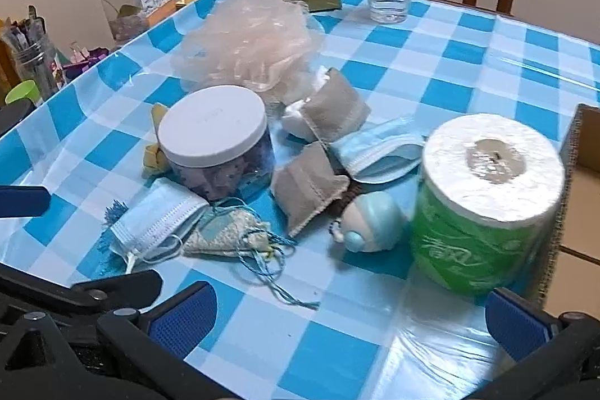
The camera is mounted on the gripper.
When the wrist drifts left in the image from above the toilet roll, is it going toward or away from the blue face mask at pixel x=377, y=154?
Toward
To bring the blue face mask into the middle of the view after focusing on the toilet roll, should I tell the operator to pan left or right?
Left
